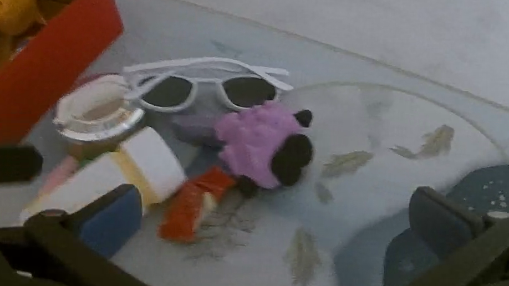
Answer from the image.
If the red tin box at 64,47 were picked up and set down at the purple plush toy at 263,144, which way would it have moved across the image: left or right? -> right
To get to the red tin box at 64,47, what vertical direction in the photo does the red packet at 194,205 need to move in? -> up
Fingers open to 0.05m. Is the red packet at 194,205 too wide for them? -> No.
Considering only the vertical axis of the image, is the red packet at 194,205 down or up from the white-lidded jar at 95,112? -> down
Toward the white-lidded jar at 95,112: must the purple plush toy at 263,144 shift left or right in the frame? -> left
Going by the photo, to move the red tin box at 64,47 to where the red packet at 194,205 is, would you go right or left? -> right
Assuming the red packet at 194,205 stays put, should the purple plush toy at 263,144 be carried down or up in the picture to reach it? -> down
